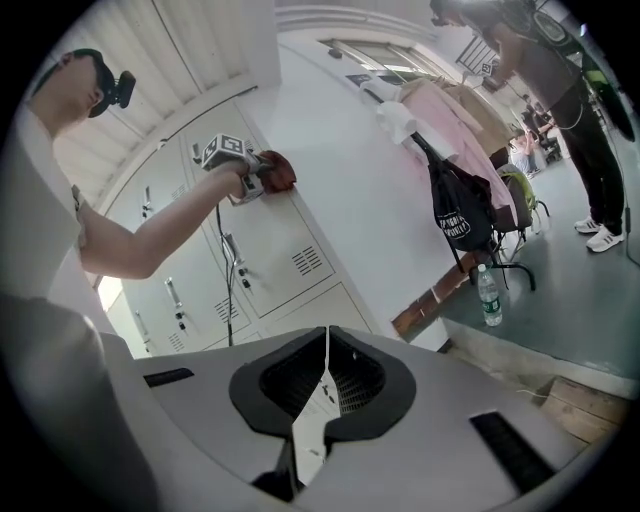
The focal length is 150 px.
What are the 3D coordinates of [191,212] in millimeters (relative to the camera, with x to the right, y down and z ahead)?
(-243, -78, 221)

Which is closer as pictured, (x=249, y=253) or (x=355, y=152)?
(x=249, y=253)

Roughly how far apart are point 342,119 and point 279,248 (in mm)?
1188

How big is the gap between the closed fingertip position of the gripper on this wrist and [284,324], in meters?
0.352

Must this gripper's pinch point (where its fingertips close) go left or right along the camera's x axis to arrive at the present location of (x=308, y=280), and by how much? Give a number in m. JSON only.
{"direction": "left", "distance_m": 0.035}

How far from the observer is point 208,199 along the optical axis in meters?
0.243

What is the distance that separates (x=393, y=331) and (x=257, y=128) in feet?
4.143

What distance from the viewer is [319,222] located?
875 mm

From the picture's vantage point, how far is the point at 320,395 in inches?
15.71

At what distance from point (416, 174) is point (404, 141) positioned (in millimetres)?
295

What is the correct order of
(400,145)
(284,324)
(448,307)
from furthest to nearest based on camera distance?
(400,145)
(448,307)
(284,324)

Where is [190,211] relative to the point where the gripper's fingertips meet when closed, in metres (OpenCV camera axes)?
(-0.237, -0.132, 0.113)

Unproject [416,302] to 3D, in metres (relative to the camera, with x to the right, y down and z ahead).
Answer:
(0.610, 0.314, 0.879)

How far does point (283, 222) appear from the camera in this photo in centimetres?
42.5

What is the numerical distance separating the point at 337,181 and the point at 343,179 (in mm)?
42

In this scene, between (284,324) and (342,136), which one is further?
(342,136)

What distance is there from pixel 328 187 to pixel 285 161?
522 millimetres

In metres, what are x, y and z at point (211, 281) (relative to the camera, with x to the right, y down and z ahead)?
(-0.343, 0.082, 0.398)

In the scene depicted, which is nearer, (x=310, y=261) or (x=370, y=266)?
(x=310, y=261)

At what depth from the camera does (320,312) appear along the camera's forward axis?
41.6cm

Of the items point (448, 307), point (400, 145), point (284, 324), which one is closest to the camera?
point (284, 324)

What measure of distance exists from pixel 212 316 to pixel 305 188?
0.810m

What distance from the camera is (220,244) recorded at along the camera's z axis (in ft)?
1.335

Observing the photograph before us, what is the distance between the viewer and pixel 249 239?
0.415 metres

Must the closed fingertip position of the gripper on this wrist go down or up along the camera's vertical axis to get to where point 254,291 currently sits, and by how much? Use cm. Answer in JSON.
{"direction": "down", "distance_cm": 5.3}

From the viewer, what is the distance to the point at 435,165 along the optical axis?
609 mm

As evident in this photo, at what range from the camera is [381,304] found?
0.870 meters
